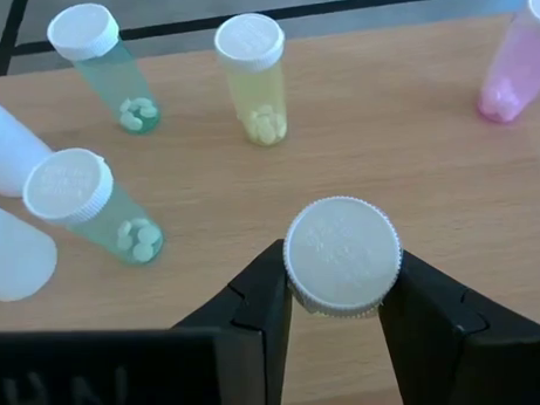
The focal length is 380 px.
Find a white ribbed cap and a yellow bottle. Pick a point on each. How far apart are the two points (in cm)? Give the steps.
White ribbed cap: at (83, 28), depth ≈ 15.5 cm
Yellow bottle: at (251, 38), depth ≈ 14.9 cm
Gap in the image plane ≈ 7.0 cm
Depth gap = 15.5 − 14.9 = 0.6 cm
Distance = √(gap in the image plane² + depth gap²) = √(7.0² + 0.6²) = 7.0 cm
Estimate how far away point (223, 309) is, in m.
0.068
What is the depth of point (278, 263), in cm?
9.0
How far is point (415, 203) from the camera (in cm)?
18.0
